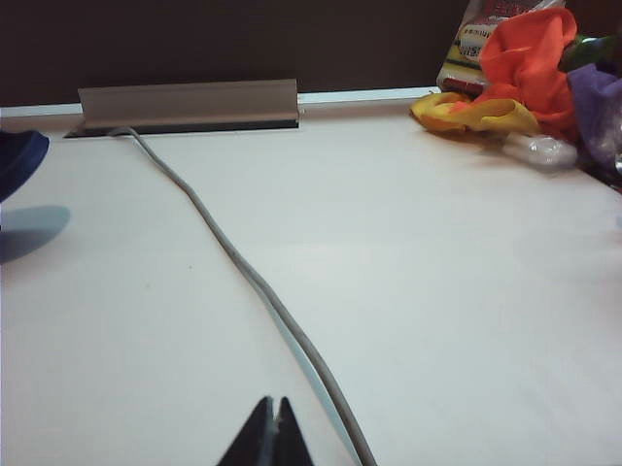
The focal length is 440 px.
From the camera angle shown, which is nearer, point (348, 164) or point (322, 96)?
point (348, 164)

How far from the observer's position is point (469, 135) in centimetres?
66.2

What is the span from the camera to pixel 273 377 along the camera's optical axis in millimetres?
284

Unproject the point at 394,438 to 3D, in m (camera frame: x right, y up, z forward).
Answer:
(0.043, -0.114, 0.245)

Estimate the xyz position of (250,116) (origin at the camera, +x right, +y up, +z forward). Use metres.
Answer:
(-0.115, 0.199, 0.767)

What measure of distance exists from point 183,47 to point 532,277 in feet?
2.142

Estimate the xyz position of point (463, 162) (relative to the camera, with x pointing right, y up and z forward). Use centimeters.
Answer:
(19.0, 9.0, 57.6)

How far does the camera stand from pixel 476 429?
0.248 meters

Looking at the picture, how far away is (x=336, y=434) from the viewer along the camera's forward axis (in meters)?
0.249

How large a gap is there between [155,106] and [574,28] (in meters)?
0.654

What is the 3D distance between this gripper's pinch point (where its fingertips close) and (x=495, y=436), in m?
0.197

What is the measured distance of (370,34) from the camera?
748mm

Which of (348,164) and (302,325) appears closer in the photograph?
(302,325)

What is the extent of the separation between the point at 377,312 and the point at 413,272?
0.061 metres

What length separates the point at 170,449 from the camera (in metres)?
0.244

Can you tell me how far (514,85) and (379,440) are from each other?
0.544 m

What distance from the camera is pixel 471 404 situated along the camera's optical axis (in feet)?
0.860

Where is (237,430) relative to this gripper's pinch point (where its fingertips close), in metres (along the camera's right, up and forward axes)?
(-0.036, -0.076, 0.157)

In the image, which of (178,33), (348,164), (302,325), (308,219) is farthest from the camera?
(178,33)

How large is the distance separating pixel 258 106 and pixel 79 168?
0.306 meters

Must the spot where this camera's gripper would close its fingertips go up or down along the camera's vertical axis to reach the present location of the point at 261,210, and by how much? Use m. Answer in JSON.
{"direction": "up", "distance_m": 0.061}

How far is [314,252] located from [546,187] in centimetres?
28.7

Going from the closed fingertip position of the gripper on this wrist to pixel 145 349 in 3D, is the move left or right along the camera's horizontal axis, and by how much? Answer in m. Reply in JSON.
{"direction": "left", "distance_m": 0.111}

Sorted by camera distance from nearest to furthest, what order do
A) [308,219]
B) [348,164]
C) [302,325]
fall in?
[302,325] < [308,219] < [348,164]

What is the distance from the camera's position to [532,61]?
0.597 meters

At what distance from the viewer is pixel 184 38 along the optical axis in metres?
0.737
